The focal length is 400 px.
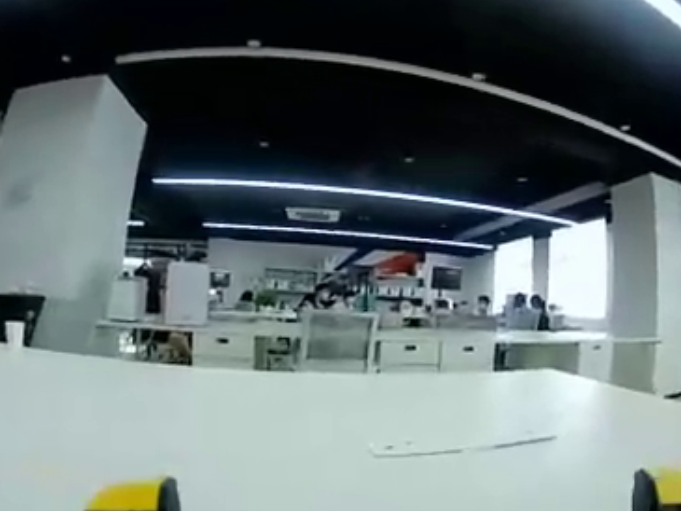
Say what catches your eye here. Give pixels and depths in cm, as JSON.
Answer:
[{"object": "desk", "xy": [319, 487], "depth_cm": 37.0}]

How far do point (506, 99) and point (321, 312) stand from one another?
2.38m

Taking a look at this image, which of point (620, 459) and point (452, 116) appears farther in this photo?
point (452, 116)

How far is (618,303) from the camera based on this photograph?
12.350 feet

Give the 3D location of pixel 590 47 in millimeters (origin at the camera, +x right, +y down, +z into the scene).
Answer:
(1670, -1552, 2085)

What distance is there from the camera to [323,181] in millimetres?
5079

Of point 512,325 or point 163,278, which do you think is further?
point 512,325

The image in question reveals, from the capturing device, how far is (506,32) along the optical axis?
2.20 metres

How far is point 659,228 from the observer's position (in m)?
3.26

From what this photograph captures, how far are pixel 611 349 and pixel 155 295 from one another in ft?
12.01

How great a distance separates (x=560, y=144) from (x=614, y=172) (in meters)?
1.02

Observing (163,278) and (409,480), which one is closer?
(409,480)

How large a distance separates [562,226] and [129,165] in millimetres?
5787

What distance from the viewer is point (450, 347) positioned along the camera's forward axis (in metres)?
2.49

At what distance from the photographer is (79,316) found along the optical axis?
1608mm

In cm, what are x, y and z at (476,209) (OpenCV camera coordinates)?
(188.7, -66.9, 526.5)

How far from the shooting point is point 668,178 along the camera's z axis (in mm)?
3456

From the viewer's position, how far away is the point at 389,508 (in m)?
0.32
